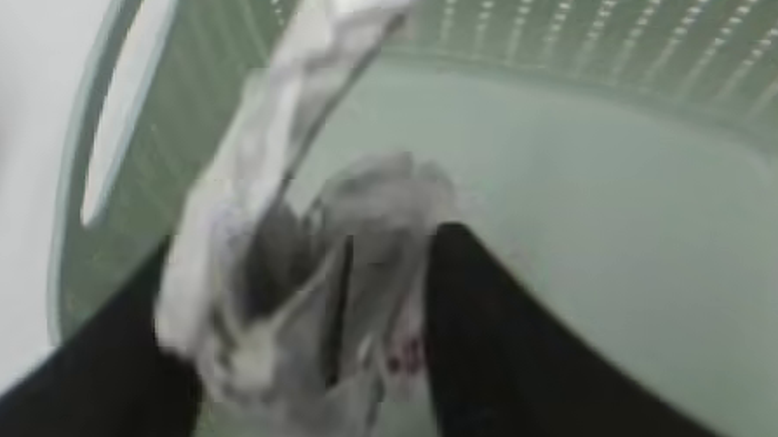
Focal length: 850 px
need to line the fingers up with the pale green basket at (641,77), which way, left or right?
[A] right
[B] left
A
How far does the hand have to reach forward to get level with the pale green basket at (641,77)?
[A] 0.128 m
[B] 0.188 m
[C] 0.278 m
A
